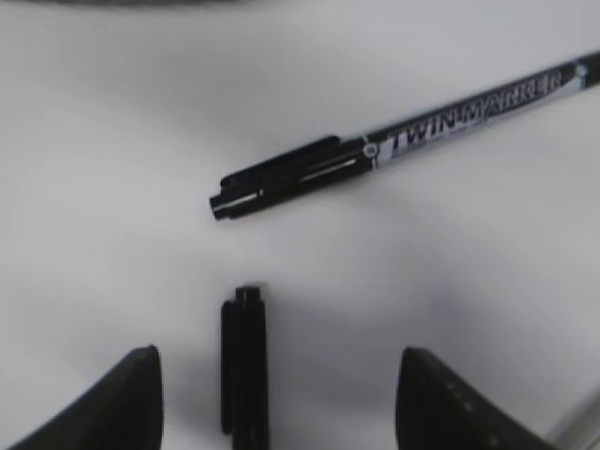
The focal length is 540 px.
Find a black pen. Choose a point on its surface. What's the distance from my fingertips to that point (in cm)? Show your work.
Where the fingertips would meet: pixel (275, 385), depth ≈ 12.0 cm
Black pen: pixel (245, 357), depth ≈ 16.4 cm
Forward = object depth - fingertip depth = 16.4 - 12.0 = 4.4 cm
Right of the fingertips ≈ -0.8 cm
Down from the fingertips ≈ 0.3 cm
Total distance = √(forward² + right² + down²) = √(4.4² + (-0.8)² + 0.3²) = 4.5 cm
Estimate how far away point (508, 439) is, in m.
0.08
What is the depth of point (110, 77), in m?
0.18
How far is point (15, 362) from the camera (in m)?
0.18
